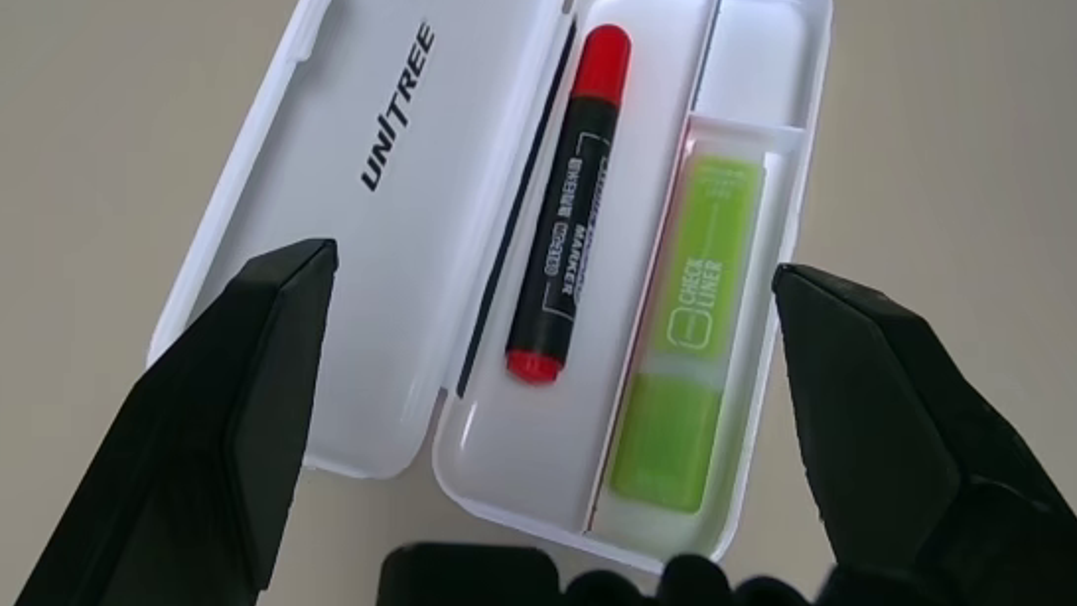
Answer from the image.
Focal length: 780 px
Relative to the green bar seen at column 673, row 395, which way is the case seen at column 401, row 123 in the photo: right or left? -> left
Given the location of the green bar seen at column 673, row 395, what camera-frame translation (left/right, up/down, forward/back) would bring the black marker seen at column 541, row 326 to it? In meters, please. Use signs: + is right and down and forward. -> [+0.037, +0.019, -0.010]
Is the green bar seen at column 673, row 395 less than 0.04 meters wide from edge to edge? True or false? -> true
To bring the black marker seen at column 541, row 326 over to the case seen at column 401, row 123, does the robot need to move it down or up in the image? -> up
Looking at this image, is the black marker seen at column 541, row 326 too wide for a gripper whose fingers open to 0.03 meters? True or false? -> false
